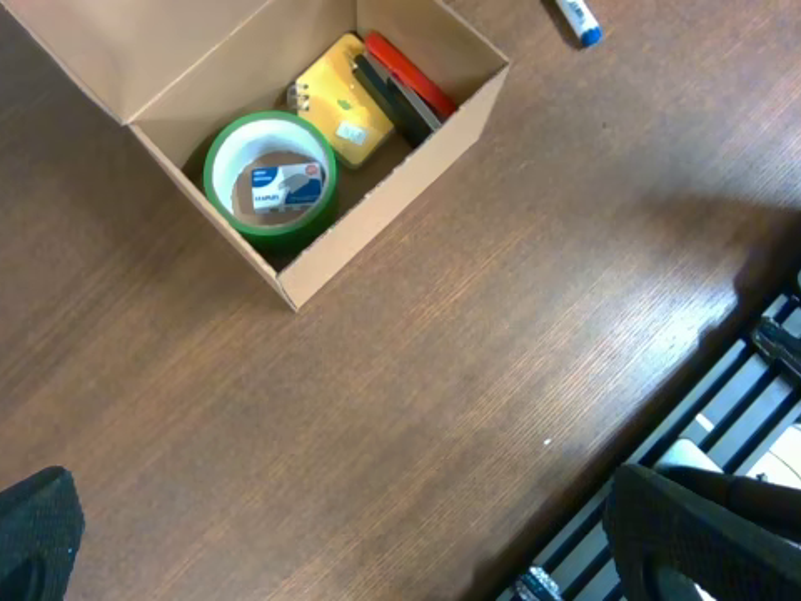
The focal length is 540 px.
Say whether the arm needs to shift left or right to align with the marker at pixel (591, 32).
right

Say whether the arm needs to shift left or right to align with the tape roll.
left

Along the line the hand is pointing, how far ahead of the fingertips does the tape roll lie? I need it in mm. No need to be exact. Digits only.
326

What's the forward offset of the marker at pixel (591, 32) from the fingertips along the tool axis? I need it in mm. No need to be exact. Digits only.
396

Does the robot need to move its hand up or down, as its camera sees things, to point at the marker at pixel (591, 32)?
up

